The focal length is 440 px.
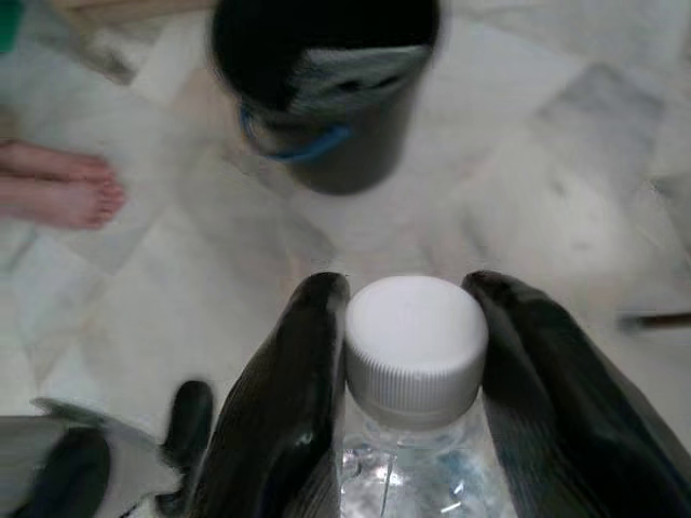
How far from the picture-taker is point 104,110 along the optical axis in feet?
2.877

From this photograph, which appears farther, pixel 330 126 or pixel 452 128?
pixel 452 128

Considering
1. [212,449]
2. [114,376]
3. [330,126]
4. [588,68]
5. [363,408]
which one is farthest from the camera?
[588,68]

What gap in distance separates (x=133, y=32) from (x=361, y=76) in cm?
65.9

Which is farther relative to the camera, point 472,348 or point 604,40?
point 604,40

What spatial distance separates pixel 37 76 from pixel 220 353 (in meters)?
0.715

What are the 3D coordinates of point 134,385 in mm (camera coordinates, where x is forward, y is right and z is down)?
(705, -334, 212)

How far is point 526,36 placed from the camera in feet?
2.804

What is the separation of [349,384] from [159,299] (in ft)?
2.412

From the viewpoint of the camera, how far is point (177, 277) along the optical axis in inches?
29.86

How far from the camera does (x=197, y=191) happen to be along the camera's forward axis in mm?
813

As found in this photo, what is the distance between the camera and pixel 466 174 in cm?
76.2

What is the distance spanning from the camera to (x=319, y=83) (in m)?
0.527

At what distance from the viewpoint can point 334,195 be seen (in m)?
0.767

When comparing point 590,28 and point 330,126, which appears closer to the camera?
point 330,126

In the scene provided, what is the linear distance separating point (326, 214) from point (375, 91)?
29.2 centimetres

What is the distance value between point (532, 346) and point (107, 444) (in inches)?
14.87

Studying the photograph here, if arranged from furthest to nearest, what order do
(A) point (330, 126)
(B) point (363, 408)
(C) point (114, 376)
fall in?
(C) point (114, 376), (A) point (330, 126), (B) point (363, 408)

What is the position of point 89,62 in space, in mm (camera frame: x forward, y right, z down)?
(909, -524, -396)

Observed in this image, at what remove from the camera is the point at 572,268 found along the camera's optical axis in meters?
0.700

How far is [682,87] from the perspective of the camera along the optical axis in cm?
81.9

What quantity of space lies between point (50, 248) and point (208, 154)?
1.092 feet

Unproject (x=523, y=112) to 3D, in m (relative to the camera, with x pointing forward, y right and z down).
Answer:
(0.811, 0.334, -0.261)
